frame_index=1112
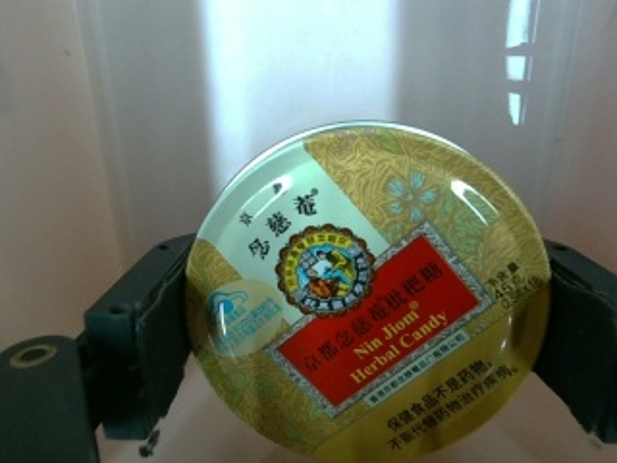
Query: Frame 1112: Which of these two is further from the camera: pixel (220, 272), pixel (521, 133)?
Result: pixel (521, 133)
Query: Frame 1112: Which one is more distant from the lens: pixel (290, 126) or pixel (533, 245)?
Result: pixel (290, 126)
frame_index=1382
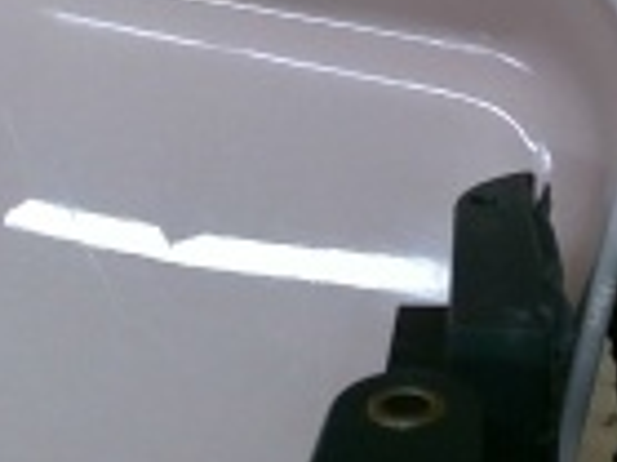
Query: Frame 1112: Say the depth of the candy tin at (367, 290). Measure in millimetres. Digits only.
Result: 71
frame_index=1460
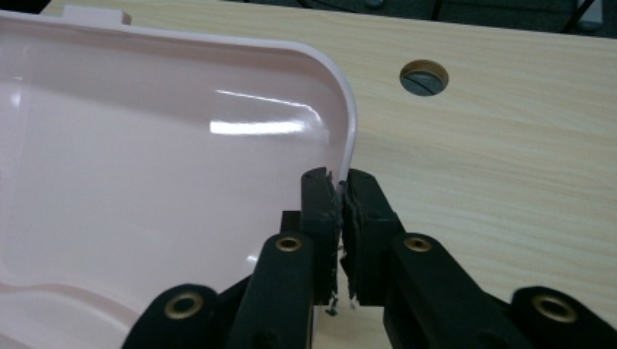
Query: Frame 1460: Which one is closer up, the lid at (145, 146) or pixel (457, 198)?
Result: lid at (145, 146)
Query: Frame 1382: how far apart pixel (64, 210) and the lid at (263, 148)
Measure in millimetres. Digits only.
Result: 36
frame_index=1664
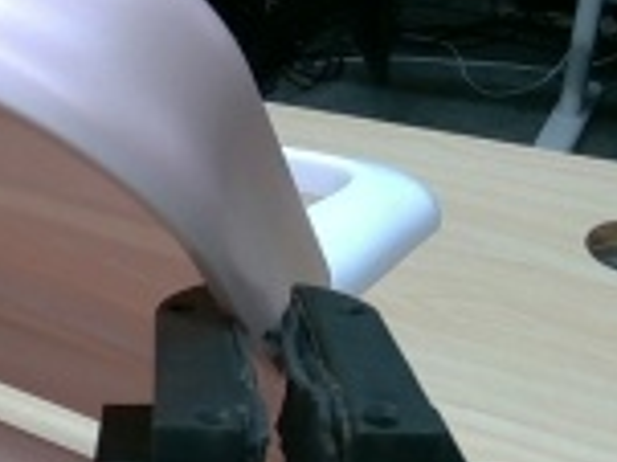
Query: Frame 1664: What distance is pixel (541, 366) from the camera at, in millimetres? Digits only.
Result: 428
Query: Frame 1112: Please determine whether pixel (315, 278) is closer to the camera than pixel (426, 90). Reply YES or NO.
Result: YES
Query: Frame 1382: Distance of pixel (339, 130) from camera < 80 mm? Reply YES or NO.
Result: NO
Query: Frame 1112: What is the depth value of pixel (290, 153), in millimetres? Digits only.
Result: 67
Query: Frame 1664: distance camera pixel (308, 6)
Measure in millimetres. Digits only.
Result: 2125
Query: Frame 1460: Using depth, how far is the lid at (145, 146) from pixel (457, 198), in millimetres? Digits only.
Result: 245
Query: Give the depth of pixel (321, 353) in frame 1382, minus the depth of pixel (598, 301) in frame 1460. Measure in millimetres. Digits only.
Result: -72
